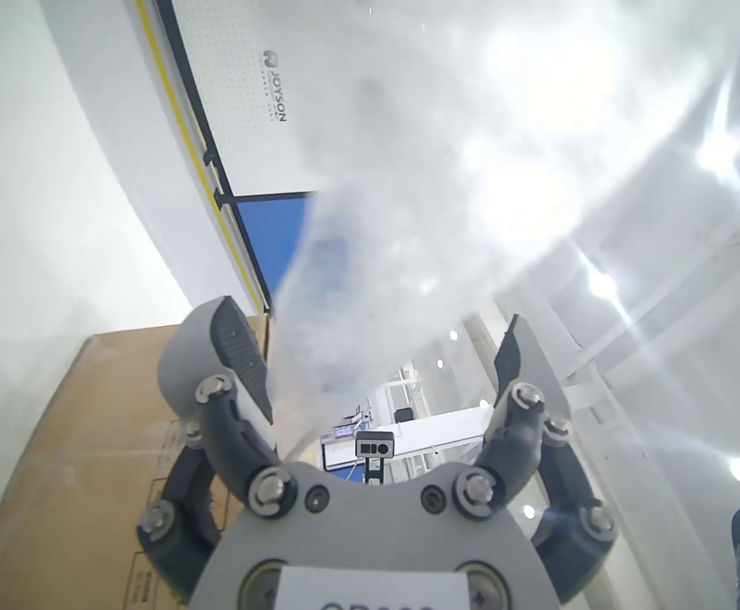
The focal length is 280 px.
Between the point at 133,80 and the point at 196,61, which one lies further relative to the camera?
the point at 196,61

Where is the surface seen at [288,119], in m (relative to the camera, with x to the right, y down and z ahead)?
(-0.586, -1.256, 1.814)

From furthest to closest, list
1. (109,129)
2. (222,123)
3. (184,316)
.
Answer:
(222,123)
(109,129)
(184,316)

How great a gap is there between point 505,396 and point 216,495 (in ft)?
0.562

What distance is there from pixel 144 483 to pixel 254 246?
258.7cm

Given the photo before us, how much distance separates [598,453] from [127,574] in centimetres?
601.0

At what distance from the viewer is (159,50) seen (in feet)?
4.694

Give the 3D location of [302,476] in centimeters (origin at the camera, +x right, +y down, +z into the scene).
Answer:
(-1.7, 4.0, 6.3)

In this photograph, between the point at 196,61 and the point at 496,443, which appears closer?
the point at 496,443

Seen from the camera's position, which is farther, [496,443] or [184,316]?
[184,316]

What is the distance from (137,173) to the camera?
1237 millimetres

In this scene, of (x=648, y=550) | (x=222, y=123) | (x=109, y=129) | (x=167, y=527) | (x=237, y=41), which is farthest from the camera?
(x=648, y=550)

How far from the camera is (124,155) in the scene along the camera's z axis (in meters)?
1.159

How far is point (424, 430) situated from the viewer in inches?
206.79

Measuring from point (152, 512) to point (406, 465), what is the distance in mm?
7292

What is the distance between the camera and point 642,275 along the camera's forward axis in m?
3.363

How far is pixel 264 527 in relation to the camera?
0.055 m

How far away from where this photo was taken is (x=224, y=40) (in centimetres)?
145.6

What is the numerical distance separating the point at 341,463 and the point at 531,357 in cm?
632.0

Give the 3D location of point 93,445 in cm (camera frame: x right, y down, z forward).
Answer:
(-19.0, 9.5, 17.2)

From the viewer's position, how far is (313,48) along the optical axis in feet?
5.135

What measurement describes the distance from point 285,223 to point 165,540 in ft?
8.327

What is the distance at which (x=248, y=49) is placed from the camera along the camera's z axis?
1.511m
